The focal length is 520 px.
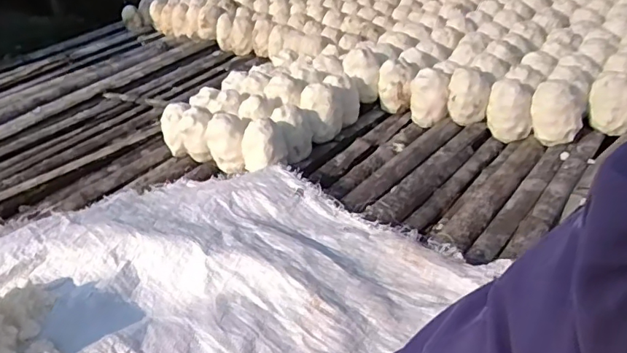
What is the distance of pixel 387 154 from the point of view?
975 mm

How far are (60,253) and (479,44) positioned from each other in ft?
2.889

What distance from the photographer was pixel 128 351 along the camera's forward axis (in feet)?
2.118

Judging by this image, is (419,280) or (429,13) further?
(429,13)

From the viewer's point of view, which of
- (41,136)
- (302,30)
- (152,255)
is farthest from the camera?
(302,30)

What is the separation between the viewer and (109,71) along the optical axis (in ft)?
4.668

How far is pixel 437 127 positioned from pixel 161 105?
642 mm

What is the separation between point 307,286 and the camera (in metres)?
0.689

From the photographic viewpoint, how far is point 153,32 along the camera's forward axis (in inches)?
64.85

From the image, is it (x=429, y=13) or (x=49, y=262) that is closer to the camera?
(x=49, y=262)

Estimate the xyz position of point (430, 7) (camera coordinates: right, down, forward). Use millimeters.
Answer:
(294, -424, 1316)

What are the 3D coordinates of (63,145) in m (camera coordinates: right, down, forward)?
(-0.558, -0.069, 1.167)

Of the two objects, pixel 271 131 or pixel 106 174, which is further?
pixel 106 174

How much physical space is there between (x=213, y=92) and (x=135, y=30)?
29.39 inches

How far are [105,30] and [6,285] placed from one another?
1.130m

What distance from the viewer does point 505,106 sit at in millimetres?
935

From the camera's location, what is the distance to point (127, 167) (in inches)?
41.59

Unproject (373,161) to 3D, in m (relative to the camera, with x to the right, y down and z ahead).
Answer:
(0.111, -0.028, 0.963)

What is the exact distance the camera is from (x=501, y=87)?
95.1cm

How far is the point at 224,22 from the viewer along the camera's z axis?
146.4 centimetres

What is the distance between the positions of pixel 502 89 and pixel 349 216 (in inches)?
15.22

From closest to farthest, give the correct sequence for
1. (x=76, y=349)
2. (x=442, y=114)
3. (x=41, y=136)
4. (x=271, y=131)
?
(x=76, y=349), (x=271, y=131), (x=442, y=114), (x=41, y=136)

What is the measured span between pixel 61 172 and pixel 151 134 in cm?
19.3
